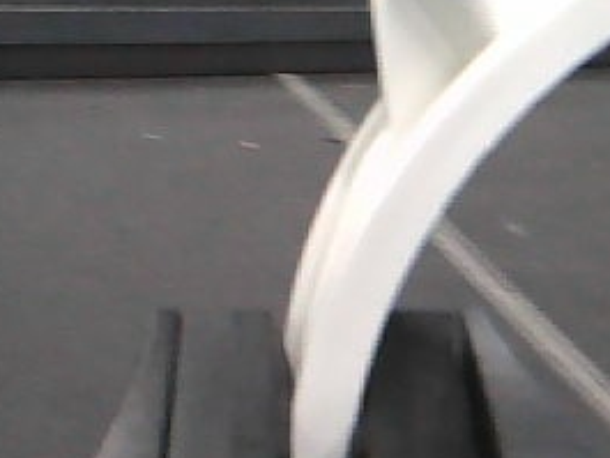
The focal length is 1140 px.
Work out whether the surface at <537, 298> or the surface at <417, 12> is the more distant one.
The surface at <537, 298>
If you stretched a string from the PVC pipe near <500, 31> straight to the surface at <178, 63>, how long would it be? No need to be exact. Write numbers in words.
One thousand one hundred eighty-nine millimetres
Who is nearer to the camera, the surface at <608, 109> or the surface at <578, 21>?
The surface at <578, 21>
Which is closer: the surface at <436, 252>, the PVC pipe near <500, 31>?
The PVC pipe near <500, 31>
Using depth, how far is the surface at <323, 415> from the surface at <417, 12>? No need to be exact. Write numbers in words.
Forty-two millimetres
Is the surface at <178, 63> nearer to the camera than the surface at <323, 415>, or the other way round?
The surface at <323, 415>
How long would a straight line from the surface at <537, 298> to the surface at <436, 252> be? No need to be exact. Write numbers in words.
Ninety-one millimetres
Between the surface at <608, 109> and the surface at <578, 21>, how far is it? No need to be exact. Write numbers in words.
One thousand three hundred one millimetres
